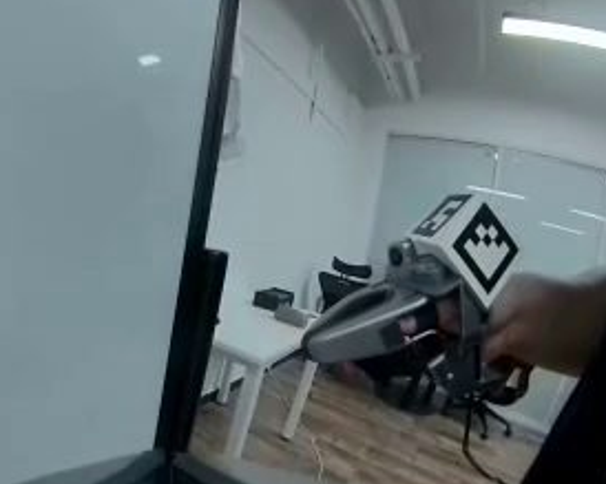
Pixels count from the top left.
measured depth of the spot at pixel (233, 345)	113cm
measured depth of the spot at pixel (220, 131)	24cm
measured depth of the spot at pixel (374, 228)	364cm
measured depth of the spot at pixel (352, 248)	369cm
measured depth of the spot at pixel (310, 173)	265cm
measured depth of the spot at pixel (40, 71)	11cm
